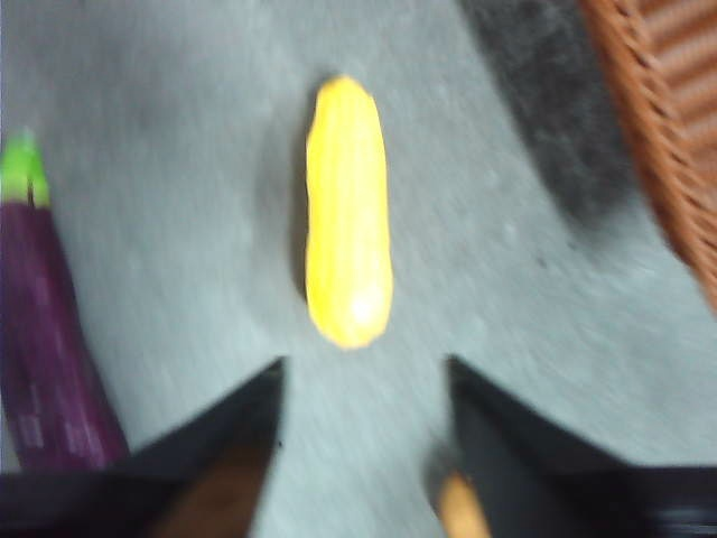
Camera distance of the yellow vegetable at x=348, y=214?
approximately 24.3 centimetres
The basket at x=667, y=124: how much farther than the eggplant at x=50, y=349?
approximately 3.8 centimetres
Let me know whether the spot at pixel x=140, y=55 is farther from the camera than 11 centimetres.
yes
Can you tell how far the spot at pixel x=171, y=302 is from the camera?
approximately 25.7 centimetres
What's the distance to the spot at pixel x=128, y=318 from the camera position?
approximately 25.1 centimetres
